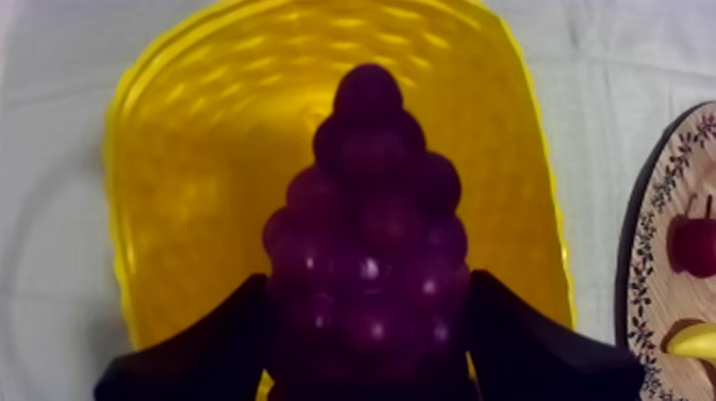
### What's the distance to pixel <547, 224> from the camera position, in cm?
About 16.8 centimetres from the camera.

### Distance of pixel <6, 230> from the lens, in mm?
About 272 millimetres.

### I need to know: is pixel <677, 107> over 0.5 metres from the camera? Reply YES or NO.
NO.

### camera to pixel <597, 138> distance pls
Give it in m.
0.275 metres.

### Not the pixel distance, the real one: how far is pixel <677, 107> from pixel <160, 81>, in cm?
It comes to 39.2 centimetres.

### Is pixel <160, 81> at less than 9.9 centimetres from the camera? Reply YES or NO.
NO.

